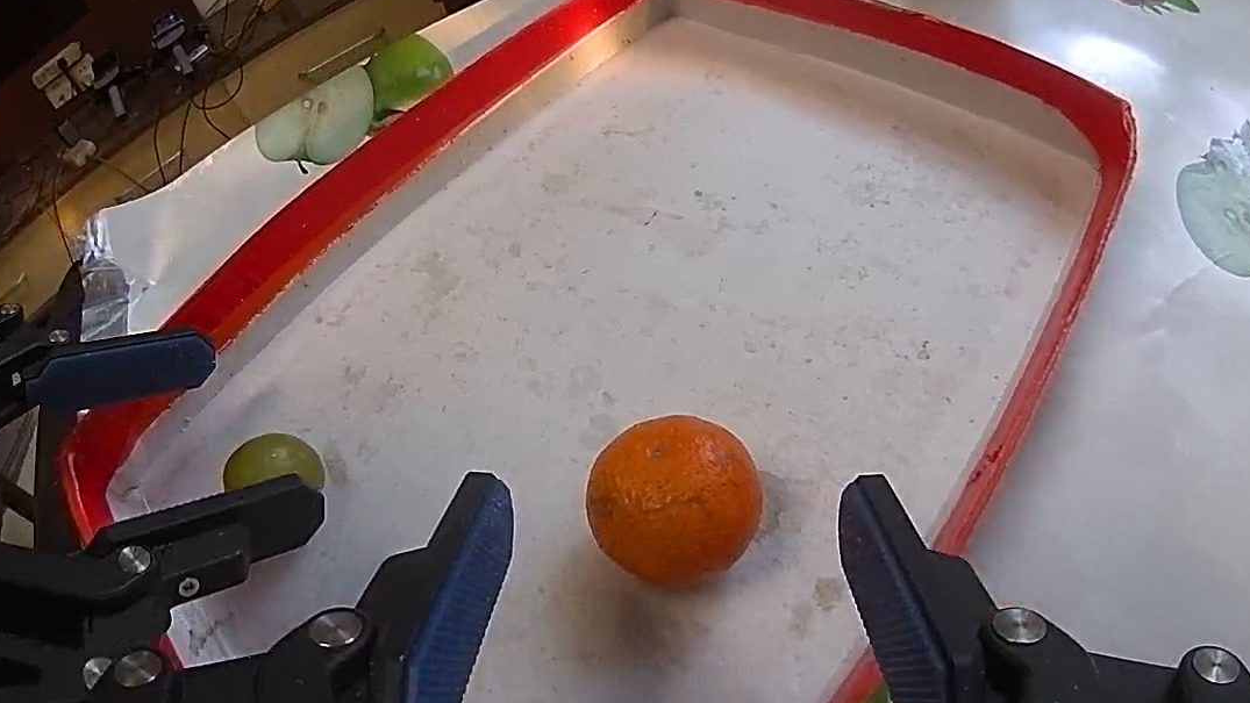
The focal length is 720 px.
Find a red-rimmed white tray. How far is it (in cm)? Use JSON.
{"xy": [816, 220], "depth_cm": 21.1}
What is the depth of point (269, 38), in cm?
140.2
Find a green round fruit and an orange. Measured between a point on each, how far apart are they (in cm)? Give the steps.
Green round fruit: at (268, 456), depth ≈ 15.6 cm
Orange: at (675, 492), depth ≈ 13.5 cm
Gap across the image ≈ 10.2 cm
Depth gap = 15.6 - 13.5 = 2.1 cm
Distance = √(gap across the image² + depth gap²) = √(10.2² + 2.1²) = 10.4 cm
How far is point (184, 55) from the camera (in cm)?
134.8
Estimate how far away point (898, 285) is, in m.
0.193
